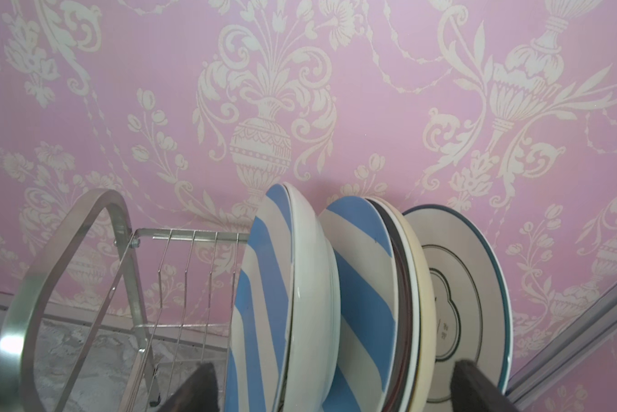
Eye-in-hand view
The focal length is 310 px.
Would moving the gripper 8 cm in its pointing direction leave it still before the blue-and-white striped plate at (353,226)? (Y/N) Answer: Y
If the jaws kept going straight ahead, would they pass within 2 cm of the blue-and-white striped plate at (353,226)? (Y/N) Answer: N
my fingertips and the white plate at (474,319): how far apart, in cm? Answer: 20 cm
